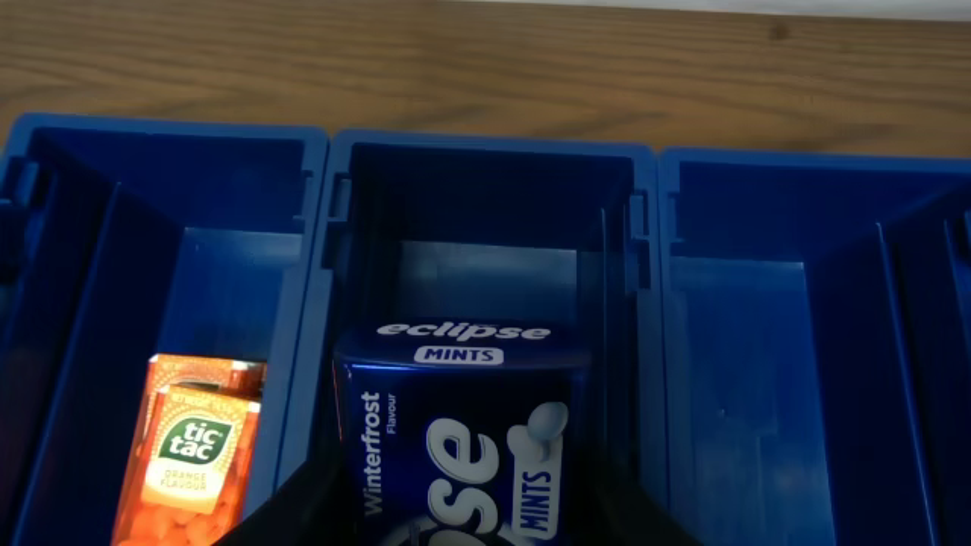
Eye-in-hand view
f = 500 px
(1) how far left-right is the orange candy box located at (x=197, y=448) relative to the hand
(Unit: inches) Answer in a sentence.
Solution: Compared with the fingertips, the orange candy box located at (x=197, y=448) sits off to the side by 3.7in to the left.
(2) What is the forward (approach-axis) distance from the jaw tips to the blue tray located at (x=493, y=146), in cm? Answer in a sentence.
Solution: The remaining forward travel before the fingers are even with the blue tray located at (x=493, y=146) is 8.4cm.
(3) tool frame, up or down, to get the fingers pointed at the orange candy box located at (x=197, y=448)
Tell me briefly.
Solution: Move the gripper down.
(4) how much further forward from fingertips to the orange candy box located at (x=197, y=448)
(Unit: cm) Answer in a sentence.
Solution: The approach-axis offset between the TCP and the orange candy box located at (x=197, y=448) is 4.1cm.
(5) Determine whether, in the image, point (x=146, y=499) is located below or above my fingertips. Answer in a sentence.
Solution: In the image, point (x=146, y=499) is below the fingertips.
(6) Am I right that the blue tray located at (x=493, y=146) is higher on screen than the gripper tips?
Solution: Yes.
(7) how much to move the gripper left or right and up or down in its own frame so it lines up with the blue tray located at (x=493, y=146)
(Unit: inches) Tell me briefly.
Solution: The gripper should go 0.1in to the right and 1.4in up.
